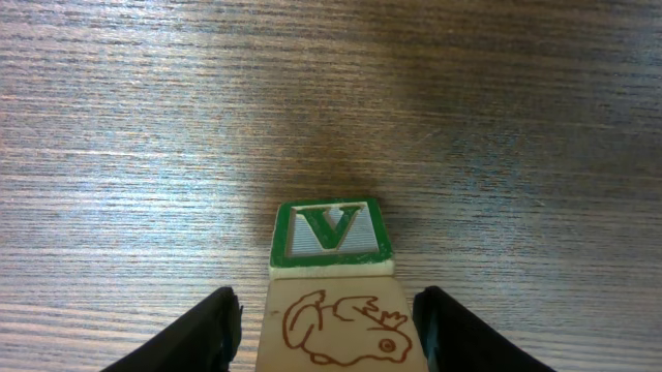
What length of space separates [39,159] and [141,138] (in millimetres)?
31

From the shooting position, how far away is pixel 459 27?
82mm

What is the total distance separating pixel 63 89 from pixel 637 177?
0.17 meters

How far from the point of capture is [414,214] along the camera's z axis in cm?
10.8

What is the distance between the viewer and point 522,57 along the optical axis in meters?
0.09

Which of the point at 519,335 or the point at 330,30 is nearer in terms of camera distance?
the point at 330,30

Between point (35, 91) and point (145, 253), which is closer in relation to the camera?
point (35, 91)

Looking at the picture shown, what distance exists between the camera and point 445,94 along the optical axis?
0.09m

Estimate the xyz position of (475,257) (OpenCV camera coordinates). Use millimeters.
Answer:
(51, 25, 118)

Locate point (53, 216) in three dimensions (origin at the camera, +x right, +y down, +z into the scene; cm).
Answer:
(-8.7, 0.9, 10.4)

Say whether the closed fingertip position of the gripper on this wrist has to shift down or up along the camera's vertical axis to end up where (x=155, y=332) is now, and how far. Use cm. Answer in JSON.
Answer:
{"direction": "down", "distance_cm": 2.4}

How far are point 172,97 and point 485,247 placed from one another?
0.359 feet

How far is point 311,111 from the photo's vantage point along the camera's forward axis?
9.1cm

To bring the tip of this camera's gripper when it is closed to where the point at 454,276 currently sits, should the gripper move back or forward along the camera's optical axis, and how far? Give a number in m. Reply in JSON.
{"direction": "forward", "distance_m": 0.027}

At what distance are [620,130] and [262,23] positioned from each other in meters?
0.10

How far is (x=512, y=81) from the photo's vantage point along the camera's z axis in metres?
0.09

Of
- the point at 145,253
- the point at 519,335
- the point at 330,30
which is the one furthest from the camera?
the point at 519,335

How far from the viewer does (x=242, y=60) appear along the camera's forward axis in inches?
3.31

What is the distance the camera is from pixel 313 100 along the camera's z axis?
0.294 ft

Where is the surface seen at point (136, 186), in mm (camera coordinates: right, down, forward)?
(-59, 0, 100)

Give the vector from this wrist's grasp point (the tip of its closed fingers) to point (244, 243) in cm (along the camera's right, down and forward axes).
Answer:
(-2.8, -1.5, 1.6)

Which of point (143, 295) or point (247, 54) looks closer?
point (247, 54)

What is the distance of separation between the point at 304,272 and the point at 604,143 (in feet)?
0.31

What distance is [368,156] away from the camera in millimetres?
98

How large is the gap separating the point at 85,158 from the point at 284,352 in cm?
8.0

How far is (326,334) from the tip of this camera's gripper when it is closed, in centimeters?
3.1

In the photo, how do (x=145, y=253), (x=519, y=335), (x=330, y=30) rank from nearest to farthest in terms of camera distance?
(x=330, y=30), (x=145, y=253), (x=519, y=335)
